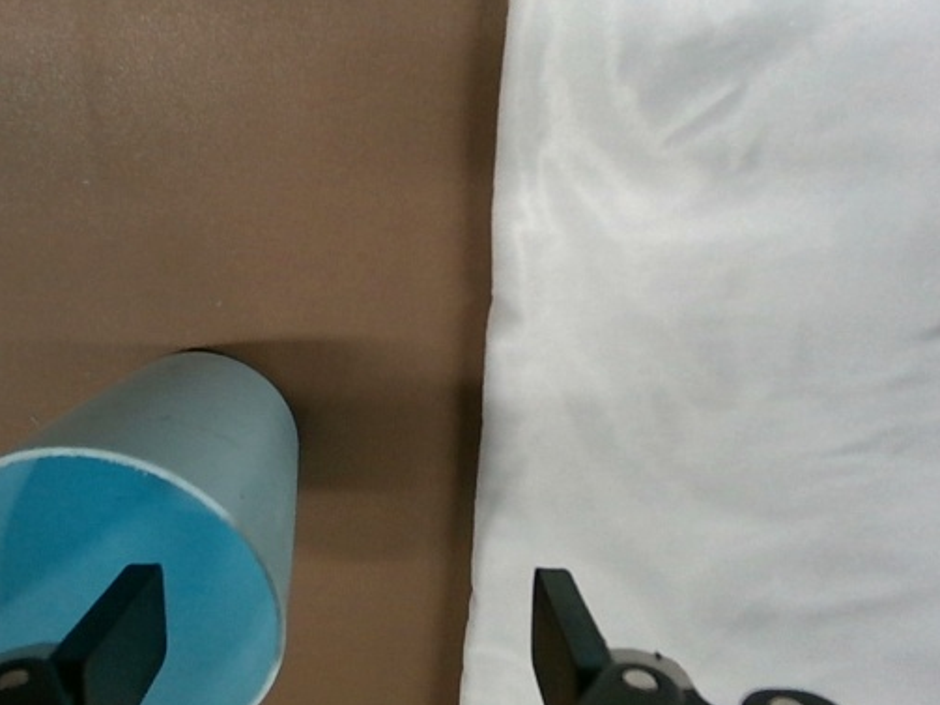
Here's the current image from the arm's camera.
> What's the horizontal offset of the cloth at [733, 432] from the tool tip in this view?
Right: 11 cm.
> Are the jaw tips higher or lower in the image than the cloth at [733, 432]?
Lower.
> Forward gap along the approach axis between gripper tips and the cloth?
5 cm.
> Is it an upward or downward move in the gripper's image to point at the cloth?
Up.
